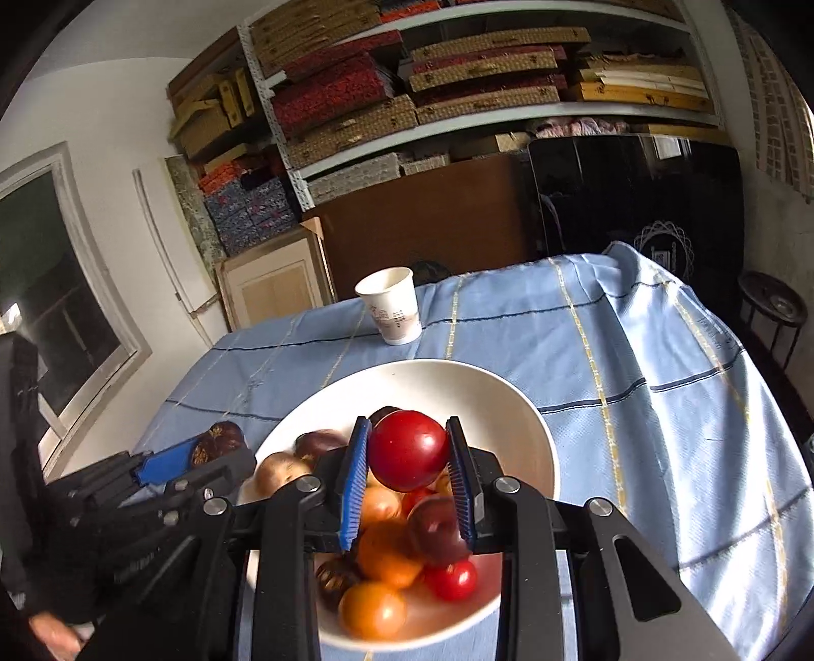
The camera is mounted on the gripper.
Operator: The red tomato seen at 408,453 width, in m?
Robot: 0.028 m or so.
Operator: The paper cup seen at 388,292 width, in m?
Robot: 0.060 m or so.
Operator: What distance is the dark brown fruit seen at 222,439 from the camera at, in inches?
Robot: About 5.7 in.
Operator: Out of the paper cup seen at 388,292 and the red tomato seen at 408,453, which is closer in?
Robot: It looks like the red tomato is nearer.
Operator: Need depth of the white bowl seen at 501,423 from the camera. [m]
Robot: It's roughly 0.239 m from the lens.
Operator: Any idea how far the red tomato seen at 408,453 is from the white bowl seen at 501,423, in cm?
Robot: roughly 15.7 cm
